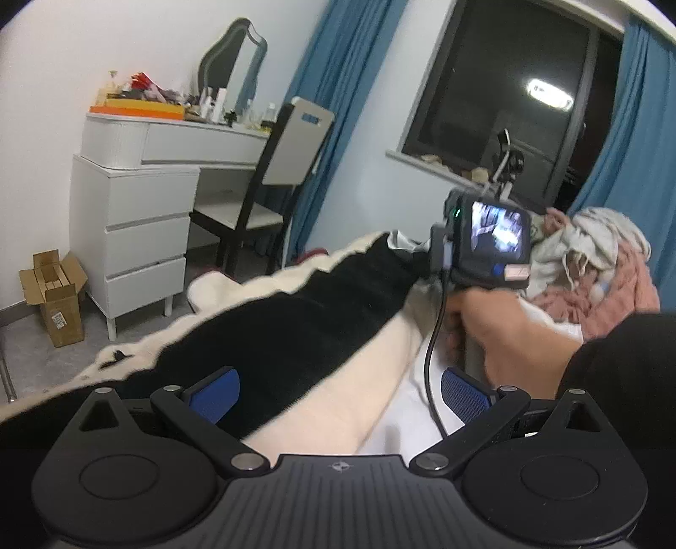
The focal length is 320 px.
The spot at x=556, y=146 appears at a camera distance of 127 centimeters.
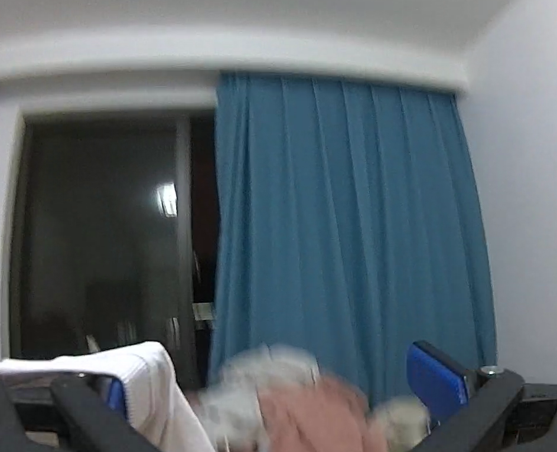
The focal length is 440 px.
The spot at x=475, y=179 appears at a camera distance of 219 centimeters.
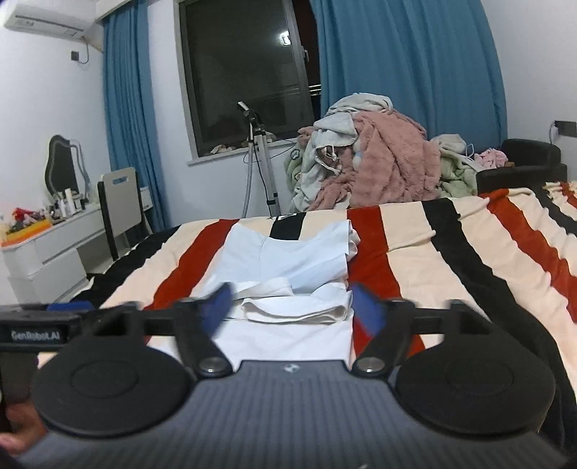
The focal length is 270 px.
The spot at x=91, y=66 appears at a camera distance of 140 centimeters.
